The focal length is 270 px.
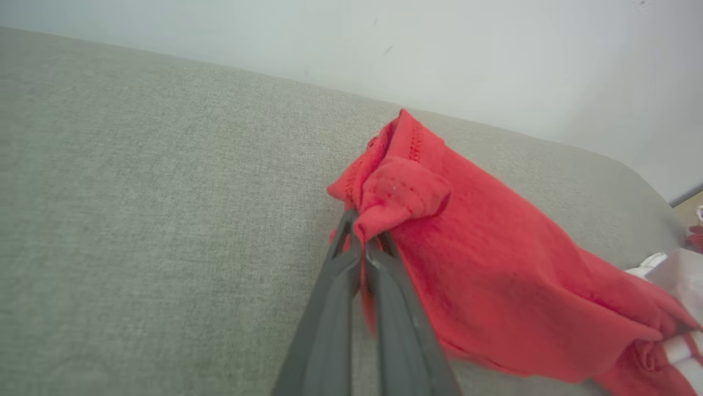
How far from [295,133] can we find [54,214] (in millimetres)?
149

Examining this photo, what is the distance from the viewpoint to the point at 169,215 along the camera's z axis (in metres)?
0.139

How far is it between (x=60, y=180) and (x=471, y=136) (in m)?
0.371

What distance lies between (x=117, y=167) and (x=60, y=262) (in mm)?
59

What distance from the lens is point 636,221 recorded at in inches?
12.58

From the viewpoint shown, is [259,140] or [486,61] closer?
[259,140]

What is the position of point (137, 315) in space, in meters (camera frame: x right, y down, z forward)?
(-0.091, 0.045, 0.110)

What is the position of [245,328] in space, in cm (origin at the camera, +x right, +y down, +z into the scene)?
(-4.8, 5.4, 12.0)

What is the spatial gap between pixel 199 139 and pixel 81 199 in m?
0.072

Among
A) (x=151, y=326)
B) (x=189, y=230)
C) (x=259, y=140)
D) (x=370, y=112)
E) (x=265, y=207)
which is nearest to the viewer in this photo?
(x=151, y=326)

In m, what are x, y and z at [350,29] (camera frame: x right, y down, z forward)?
(-0.001, -0.273, 0.397)

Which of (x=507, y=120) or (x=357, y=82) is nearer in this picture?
(x=357, y=82)

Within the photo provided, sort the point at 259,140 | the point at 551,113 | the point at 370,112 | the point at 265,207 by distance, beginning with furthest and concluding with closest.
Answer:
the point at 551,113 → the point at 370,112 → the point at 259,140 → the point at 265,207

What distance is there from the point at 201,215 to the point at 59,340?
75 millimetres

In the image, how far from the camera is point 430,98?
0.501m

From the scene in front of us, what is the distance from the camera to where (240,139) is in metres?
0.189

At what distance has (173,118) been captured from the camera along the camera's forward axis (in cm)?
18.3

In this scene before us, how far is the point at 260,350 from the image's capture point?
0.117m

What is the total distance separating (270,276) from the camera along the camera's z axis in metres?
0.136

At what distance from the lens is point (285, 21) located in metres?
0.378

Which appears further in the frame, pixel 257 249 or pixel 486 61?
pixel 486 61

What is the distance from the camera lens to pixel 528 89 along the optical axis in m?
0.510

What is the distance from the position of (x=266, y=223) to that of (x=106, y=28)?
17.25 inches
